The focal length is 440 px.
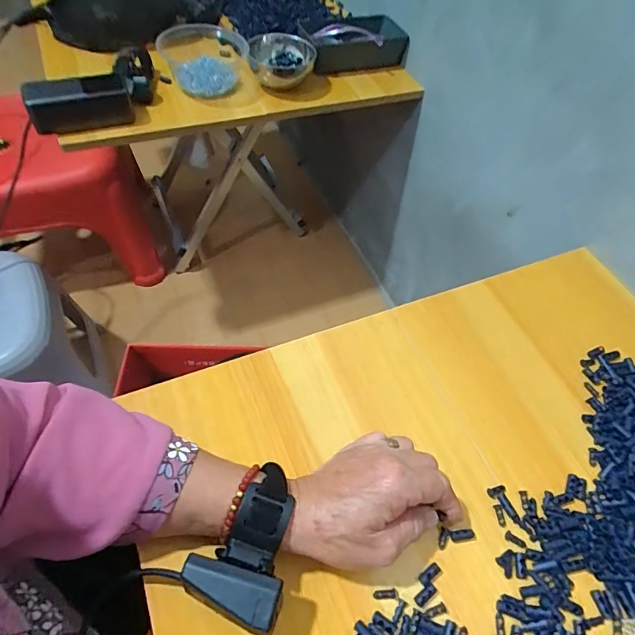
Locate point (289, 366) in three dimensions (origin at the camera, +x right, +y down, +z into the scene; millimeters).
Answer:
(-28, 49, 440)

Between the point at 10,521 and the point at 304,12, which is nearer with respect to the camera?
the point at 10,521

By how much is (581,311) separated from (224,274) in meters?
0.86

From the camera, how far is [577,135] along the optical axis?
0.57 meters

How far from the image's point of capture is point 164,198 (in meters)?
1.19

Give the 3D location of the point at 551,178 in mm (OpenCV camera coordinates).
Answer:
(327, -195, 616)

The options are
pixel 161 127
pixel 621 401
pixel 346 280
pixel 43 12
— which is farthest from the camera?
pixel 346 280

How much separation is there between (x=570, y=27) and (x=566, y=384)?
0.42 metres

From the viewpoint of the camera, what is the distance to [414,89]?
2.482ft

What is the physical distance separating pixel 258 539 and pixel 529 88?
65.2 cm

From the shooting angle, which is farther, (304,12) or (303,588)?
(304,12)

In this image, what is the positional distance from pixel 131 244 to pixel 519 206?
839mm

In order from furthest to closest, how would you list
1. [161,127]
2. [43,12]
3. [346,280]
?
[346,280], [43,12], [161,127]

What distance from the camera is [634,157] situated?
50.6cm

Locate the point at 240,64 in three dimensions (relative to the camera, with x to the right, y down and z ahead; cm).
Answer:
(-12.4, -40.8, 70.9)

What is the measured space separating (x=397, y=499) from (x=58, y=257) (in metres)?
1.00

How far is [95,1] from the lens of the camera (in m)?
0.76

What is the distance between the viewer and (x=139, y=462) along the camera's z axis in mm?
312

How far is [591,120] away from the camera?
1.792 ft

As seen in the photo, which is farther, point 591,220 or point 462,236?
point 462,236

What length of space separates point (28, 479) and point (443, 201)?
0.79 m

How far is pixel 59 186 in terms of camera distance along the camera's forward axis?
2.610 feet

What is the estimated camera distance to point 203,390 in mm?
417
